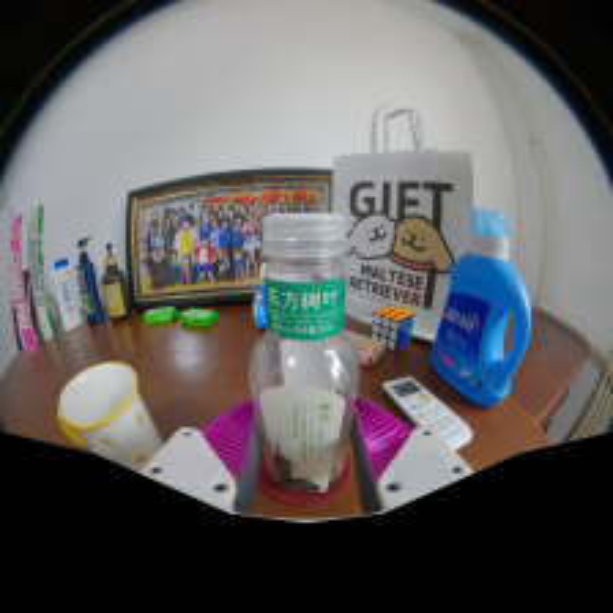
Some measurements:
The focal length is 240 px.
Question: How wide is the small bottle at (302, 370) from the gripper's point of view? Tell me briefly.
Answer: Just about 1.9 inches.

